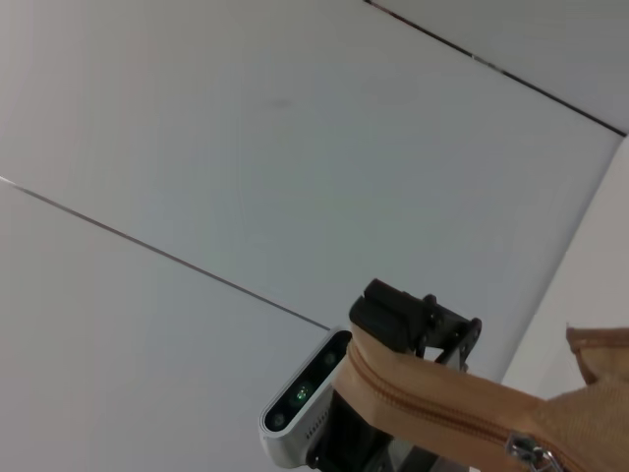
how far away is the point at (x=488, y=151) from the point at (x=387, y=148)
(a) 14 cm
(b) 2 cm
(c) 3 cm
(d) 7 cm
(a)
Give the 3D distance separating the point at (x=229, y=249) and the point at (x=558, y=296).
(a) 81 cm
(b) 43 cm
(b)
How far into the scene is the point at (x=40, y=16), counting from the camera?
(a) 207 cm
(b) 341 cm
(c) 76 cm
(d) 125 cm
(c)
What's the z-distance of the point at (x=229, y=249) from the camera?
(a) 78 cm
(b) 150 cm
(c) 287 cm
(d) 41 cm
(a)
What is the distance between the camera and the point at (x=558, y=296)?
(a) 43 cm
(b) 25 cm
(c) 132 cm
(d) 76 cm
(d)
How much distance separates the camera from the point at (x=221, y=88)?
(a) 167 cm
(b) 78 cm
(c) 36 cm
(b)
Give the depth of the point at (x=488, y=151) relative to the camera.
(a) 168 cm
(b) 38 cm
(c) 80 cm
(c)
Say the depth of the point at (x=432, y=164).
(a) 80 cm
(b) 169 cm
(a)
